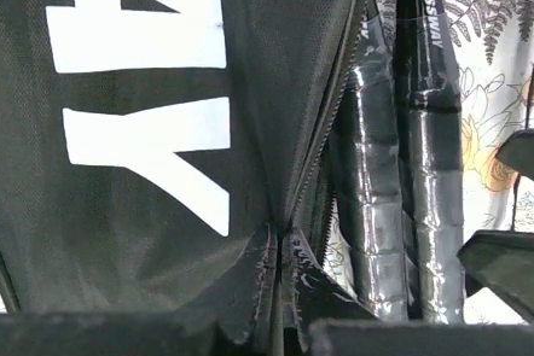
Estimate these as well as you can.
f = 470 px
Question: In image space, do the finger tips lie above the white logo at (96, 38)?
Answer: nope

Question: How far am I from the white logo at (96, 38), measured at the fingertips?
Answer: 0.079 meters

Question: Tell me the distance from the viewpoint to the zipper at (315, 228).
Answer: 0.186 meters

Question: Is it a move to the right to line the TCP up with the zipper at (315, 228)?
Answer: yep

